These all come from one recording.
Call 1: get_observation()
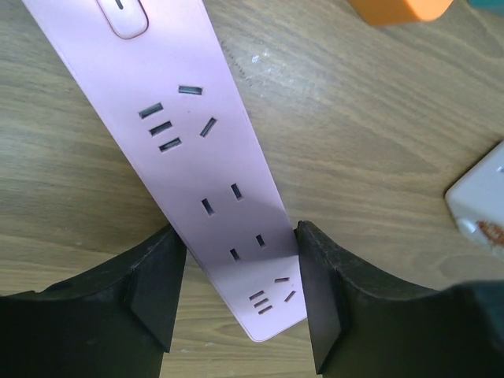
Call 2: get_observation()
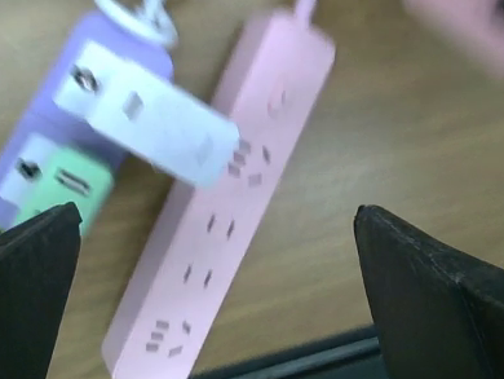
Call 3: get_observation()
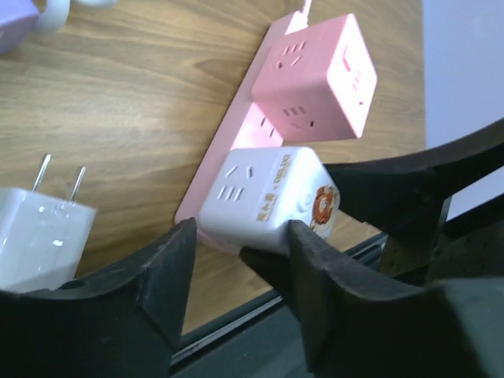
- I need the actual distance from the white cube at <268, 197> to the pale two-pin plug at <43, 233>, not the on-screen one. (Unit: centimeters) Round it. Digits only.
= 10
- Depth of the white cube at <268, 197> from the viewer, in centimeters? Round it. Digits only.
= 16
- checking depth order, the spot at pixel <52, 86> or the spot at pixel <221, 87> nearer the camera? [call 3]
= spot at pixel <52, 86>
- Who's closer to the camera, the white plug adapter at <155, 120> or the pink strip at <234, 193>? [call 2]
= white plug adapter
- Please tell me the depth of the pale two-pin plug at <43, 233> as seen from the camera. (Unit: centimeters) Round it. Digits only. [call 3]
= 10
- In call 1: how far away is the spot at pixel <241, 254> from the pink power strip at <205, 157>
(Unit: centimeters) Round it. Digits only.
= 5
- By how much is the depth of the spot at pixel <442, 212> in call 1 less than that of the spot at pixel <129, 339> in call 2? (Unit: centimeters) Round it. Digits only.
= 4
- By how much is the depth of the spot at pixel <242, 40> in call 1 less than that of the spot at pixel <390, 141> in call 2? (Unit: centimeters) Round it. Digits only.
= 18
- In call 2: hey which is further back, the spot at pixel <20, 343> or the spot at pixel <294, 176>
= spot at pixel <294, 176>
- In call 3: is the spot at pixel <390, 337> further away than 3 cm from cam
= yes
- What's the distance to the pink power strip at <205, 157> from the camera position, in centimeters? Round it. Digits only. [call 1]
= 11
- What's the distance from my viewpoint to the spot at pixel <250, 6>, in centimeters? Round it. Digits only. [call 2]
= 28
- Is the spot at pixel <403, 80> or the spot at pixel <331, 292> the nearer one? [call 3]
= spot at pixel <331, 292>
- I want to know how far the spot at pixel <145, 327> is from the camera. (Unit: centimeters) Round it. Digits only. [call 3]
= 8
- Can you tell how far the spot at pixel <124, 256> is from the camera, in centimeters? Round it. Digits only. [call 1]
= 10
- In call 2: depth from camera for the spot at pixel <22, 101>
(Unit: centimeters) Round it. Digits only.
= 25
